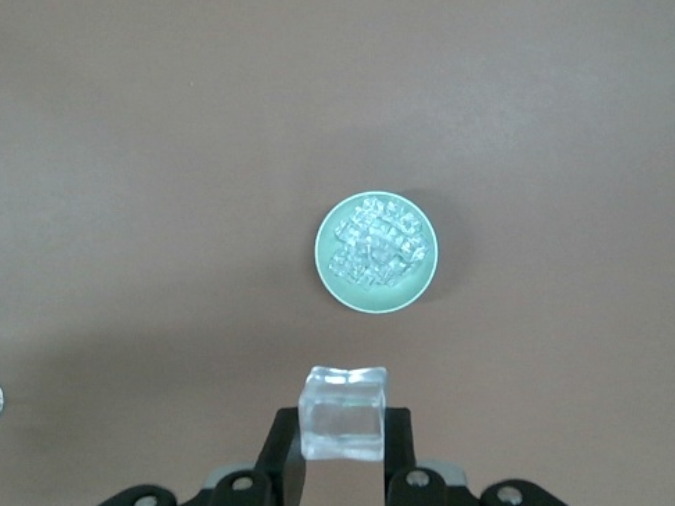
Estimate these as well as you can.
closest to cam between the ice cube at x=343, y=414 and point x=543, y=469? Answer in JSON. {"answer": "ice cube at x=343, y=414"}
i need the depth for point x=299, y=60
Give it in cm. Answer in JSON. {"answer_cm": 62}
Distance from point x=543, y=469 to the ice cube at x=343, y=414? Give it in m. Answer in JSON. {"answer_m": 0.60}
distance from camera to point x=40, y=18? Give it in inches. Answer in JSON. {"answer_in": 26}
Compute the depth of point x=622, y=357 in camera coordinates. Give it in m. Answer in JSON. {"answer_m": 0.62}
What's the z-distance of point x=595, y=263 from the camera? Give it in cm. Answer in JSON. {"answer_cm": 61}
